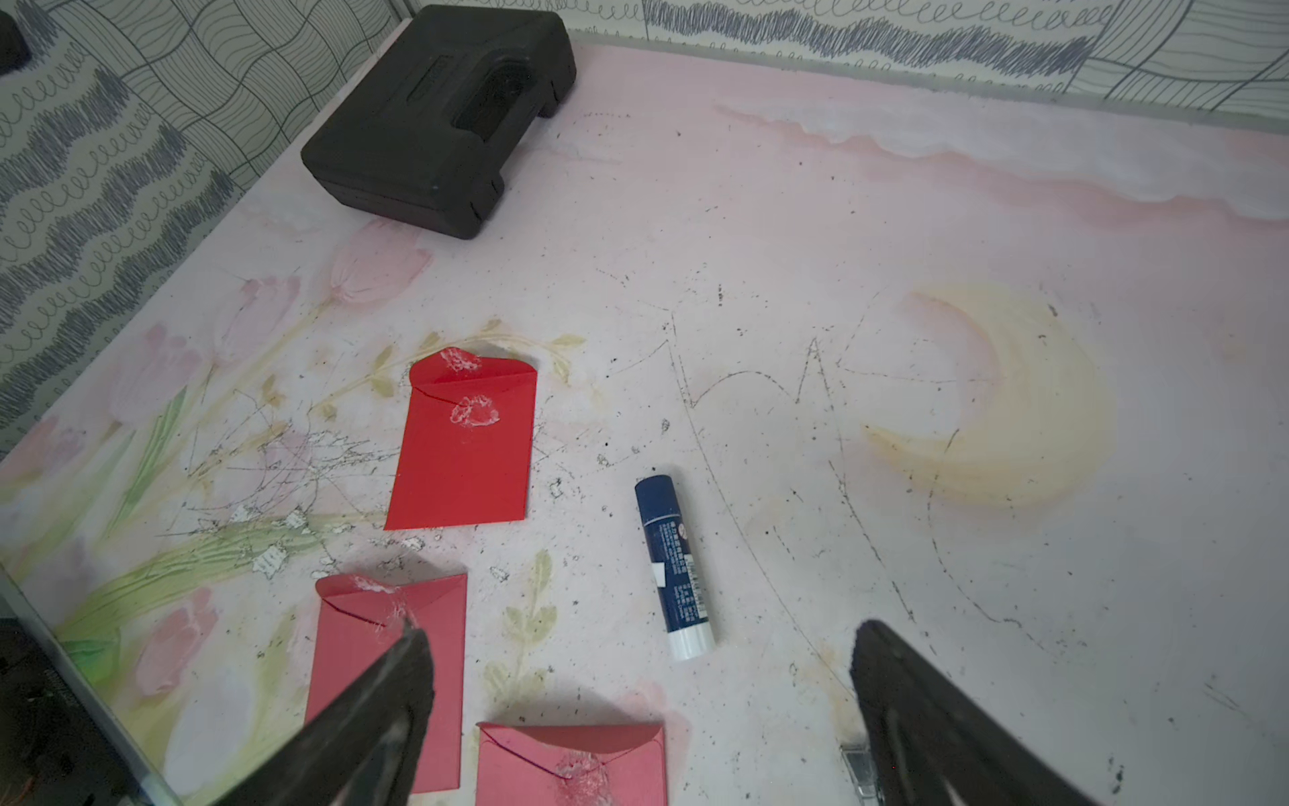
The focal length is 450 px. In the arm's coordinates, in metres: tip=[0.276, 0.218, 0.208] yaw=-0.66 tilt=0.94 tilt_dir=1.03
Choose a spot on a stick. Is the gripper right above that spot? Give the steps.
Stick: at (674, 565)
Where the gripper would land: (691, 645)
Error right in the picture ≈ -0.008 m
Error up in the picture ≈ 0.038 m
Picture right, in the arm's axes = (cos(yaw), sin(yaw)) = (cos(-0.66), sin(-0.66)) = (0.790, -0.613)
Picture up, in the arm's axes = (-sin(yaw), cos(yaw)) = (0.613, 0.790)
Move = error right × picture right + error up × picture up = -0.008 × (0.790, -0.613) + 0.038 × (0.613, 0.790) = (0.017, 0.035) m
New position = tip + move = (0.276, 0.218) + (0.017, 0.035) = (0.293, 0.253) m
Length of the move = √(0.017² + 0.035²) = 0.039 m
Lined up (within 0.02 m)? 0.039 ≥ 0.02, so no
